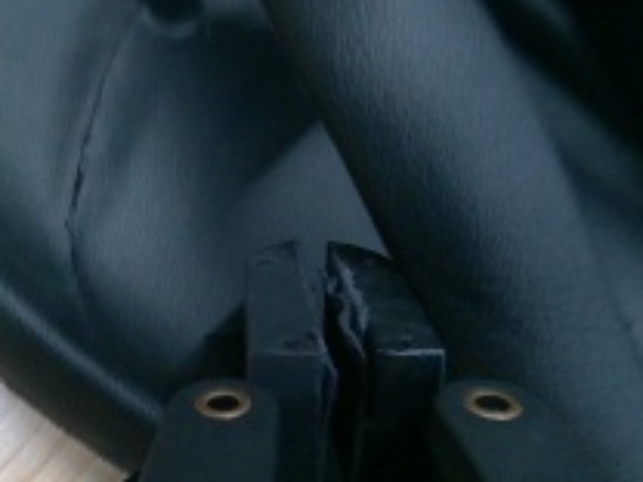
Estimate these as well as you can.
From the point at (372, 38), how far is the point at (267, 465) (cm)? Just the number.
5.1
Less than 20 centimetres from the camera: is that where the point at (403, 174) is?
yep
What is the distance between the camera and the point at (267, 465) (cm)? Just the number.
6.3
How far off is the point at (295, 474) from the point at (548, 461) (cm)? Just the number.
2.9
What's the depth to the point at (295, 474) (cm)? Just the number.
7.9
